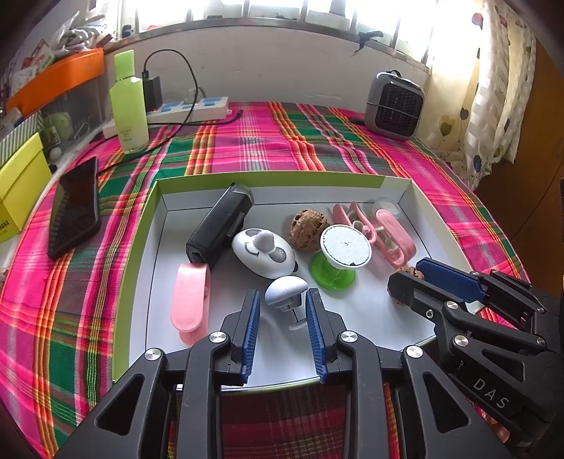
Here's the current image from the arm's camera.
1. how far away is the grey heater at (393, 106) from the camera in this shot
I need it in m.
0.312m.
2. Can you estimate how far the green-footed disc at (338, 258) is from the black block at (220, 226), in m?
0.076m.
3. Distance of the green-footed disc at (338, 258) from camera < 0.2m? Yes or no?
Yes.
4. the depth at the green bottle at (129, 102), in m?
0.189m.
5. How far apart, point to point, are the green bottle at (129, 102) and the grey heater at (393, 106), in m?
0.434m.
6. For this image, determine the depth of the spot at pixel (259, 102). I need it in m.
0.405m.
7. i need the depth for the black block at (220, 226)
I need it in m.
0.136m.
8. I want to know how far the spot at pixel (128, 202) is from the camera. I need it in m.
0.178m.
